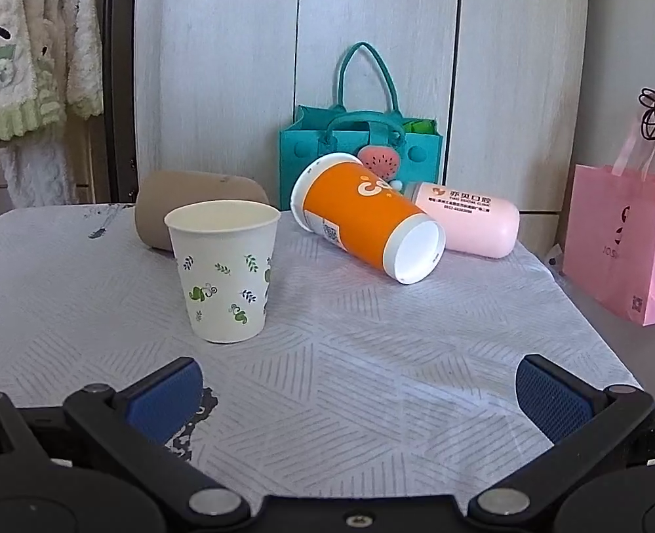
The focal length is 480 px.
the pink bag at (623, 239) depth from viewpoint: 818 mm
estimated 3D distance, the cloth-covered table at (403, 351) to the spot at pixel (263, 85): 810 mm
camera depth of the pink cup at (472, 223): 438 mm
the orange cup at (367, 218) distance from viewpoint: 404 mm
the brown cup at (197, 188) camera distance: 396 mm
